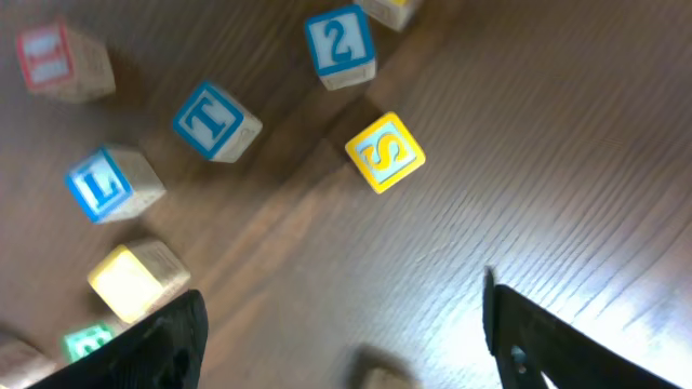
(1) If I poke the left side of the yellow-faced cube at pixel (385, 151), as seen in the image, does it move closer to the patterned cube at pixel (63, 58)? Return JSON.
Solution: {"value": "no"}
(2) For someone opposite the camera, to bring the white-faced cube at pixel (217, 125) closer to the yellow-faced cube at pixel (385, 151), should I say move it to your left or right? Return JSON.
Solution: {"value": "left"}
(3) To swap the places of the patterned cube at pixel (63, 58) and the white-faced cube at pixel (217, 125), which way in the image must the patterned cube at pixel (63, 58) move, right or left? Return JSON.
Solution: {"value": "right"}
